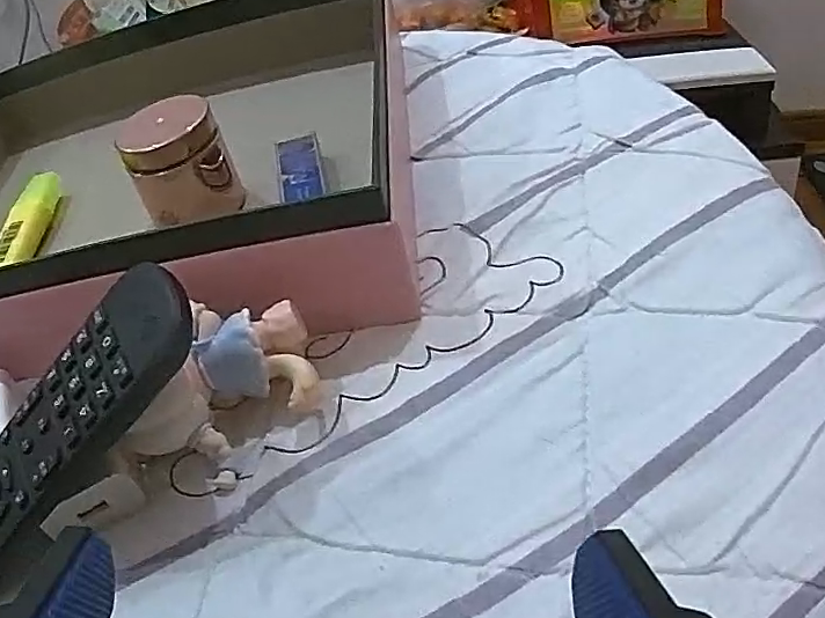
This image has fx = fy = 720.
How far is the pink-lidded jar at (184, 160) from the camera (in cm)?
32.0
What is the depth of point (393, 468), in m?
0.22
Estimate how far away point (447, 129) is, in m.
0.34
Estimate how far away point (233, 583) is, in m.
0.21
